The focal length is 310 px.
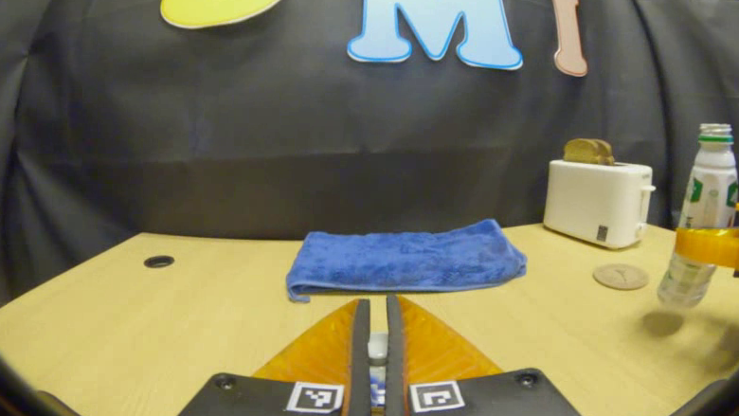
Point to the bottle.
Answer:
(708, 199)

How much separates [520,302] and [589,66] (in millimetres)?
698

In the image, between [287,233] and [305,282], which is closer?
[305,282]

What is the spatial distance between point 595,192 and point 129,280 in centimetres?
83.7

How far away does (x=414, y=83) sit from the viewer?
0.525 metres

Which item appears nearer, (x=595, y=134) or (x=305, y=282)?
(x=305, y=282)

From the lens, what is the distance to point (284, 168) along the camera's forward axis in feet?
1.810

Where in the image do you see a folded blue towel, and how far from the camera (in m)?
(405,259), 0.440 m

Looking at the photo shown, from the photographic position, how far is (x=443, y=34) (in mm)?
499

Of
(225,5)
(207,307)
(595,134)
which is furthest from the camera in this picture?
(595,134)

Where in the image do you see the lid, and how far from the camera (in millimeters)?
[378, 346], 93 millimeters

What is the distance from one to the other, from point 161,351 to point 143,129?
0.516 meters

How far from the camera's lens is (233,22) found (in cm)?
45.2

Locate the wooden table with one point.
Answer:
[143, 333]

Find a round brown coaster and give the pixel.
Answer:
[621, 277]

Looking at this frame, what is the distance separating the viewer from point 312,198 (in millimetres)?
574

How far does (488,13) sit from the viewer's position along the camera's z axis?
0.490m

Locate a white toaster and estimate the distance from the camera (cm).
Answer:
(600,201), 44.0 cm

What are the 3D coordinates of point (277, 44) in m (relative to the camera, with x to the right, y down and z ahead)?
(-0.182, -0.351, 0.482)

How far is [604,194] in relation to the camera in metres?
0.426

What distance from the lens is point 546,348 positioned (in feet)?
0.806

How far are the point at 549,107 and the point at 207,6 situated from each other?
806 millimetres

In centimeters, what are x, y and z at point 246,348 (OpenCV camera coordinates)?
(-13.0, 17.6, 27.7)
